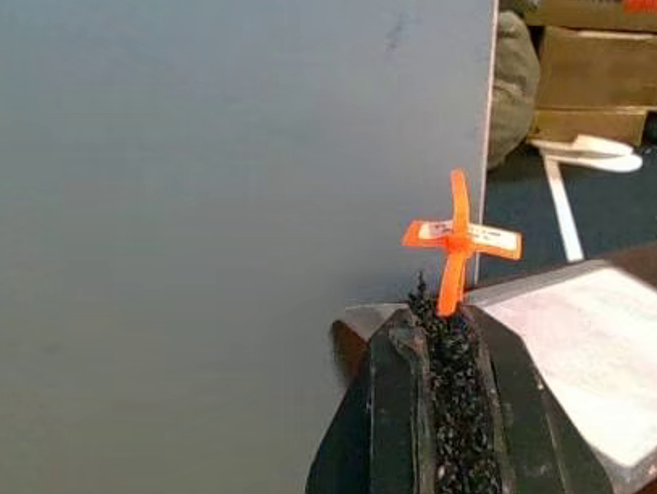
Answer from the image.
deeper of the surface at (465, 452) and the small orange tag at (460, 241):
the small orange tag at (460, 241)
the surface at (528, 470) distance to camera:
6.9 cm
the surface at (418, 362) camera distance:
8.4 cm
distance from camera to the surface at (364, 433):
7.5 cm
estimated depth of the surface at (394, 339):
9.0 cm
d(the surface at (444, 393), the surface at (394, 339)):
1.3 cm
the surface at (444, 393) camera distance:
7.9 cm
